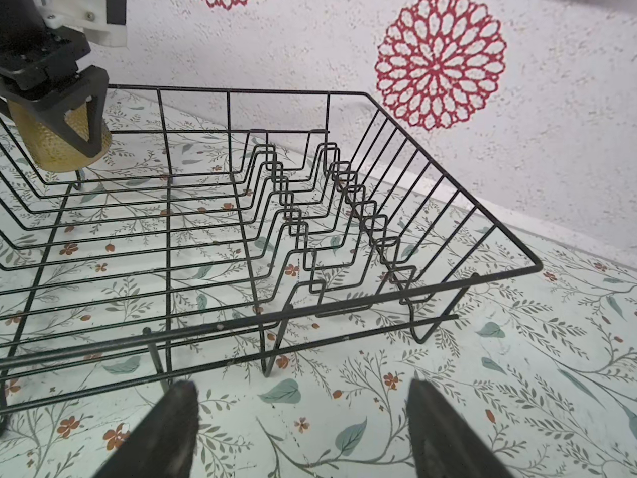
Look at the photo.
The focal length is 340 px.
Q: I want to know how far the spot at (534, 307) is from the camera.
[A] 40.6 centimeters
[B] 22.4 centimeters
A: [A] 40.6 centimeters
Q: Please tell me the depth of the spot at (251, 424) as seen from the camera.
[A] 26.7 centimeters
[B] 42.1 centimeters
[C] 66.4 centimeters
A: [A] 26.7 centimeters
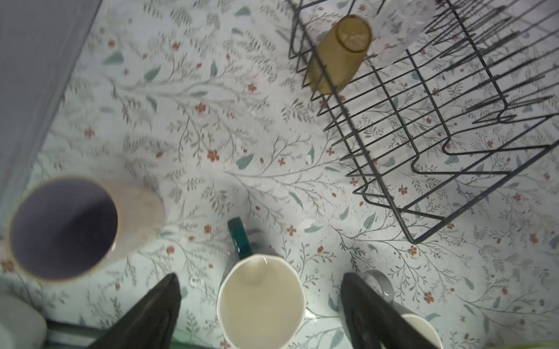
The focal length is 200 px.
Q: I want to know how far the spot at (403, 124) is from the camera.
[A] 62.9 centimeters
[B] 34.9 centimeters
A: [B] 34.9 centimeters
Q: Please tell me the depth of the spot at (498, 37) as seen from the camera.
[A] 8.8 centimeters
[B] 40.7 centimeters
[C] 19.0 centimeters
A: [B] 40.7 centimeters
